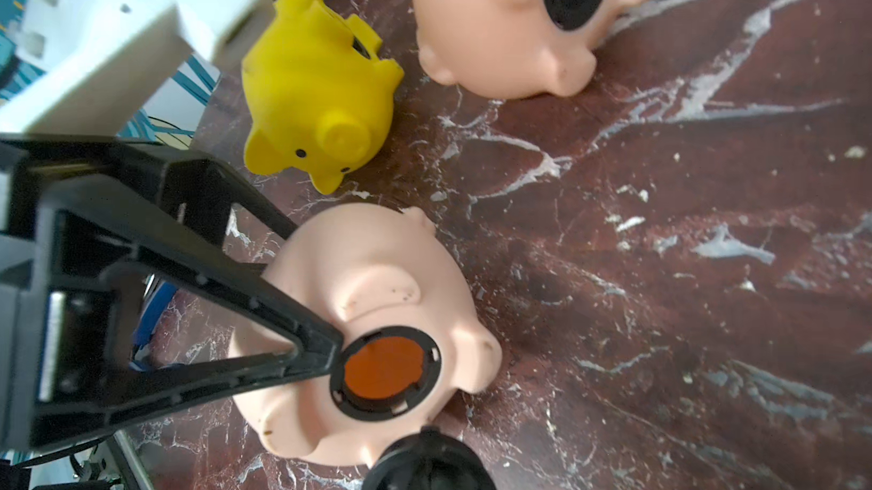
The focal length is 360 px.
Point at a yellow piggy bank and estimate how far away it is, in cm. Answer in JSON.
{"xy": [320, 85], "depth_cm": 22.4}
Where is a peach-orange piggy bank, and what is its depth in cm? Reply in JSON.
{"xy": [512, 27], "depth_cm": 15.9}
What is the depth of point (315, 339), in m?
0.120
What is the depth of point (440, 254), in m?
0.156
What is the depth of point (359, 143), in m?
0.247
